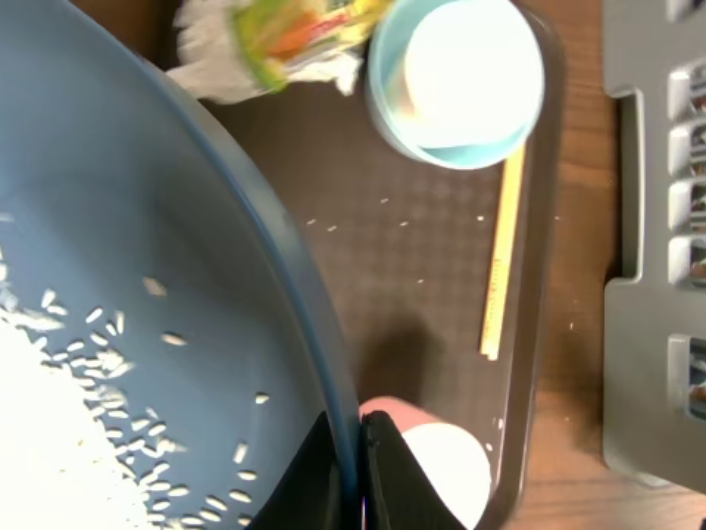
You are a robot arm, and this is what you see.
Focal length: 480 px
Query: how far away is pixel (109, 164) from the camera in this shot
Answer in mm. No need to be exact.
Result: 113 mm
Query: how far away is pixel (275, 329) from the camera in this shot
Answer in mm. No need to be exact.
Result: 112 mm
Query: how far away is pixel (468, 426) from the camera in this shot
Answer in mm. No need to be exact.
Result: 367 mm
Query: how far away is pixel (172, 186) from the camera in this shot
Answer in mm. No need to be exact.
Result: 110 mm
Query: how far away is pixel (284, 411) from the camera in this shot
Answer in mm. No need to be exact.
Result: 116 mm
